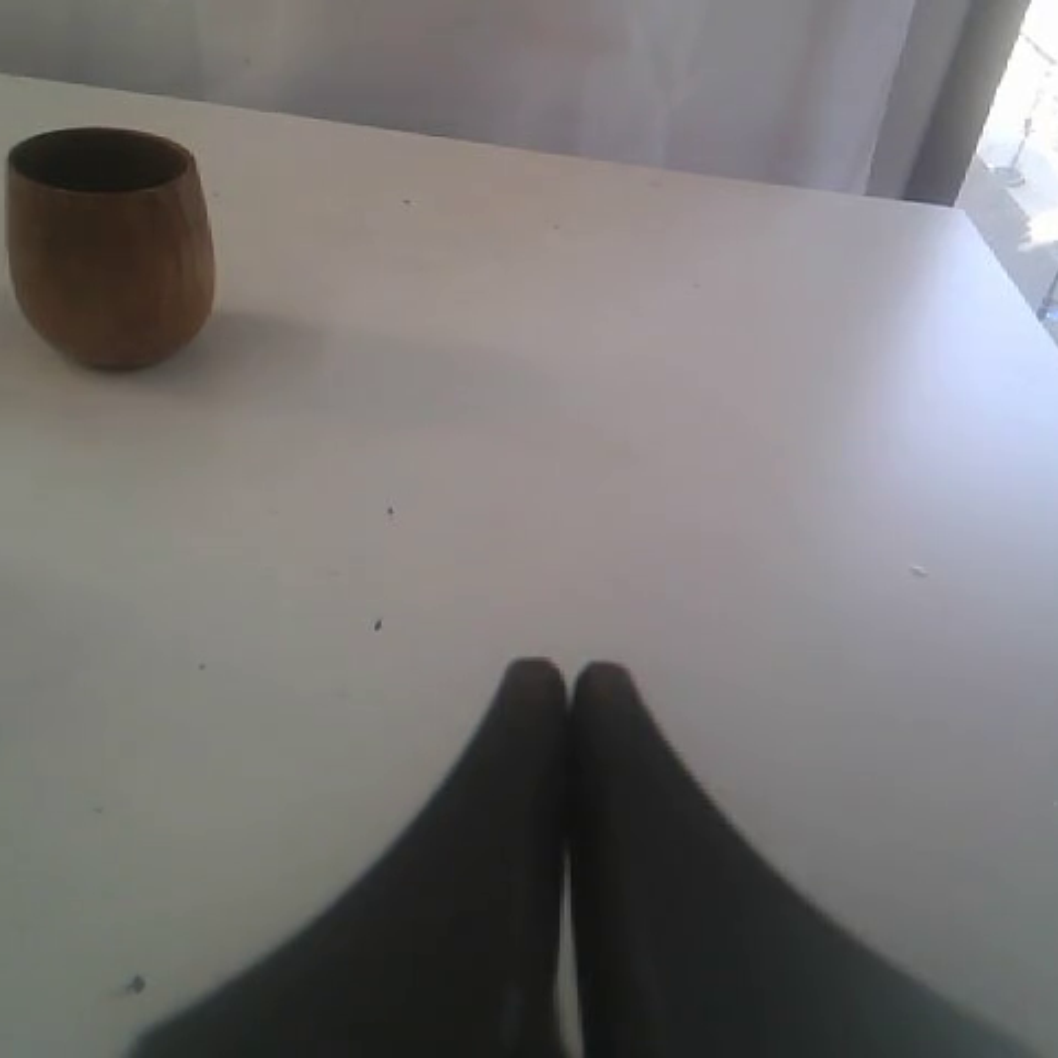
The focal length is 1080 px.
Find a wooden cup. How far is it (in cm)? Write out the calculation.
Location: (106, 210)
Opposite edges: (111, 128), (111, 369)
Size in pixels = 369 − 128 = 241 px
True size ≈ 9.6 cm
Distance from the camera = focal length × true size / size in pixels = 1080 × 9.6 / 241 = 43.0 cm
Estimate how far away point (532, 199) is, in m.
0.65
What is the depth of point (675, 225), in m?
0.64
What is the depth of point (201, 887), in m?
0.27
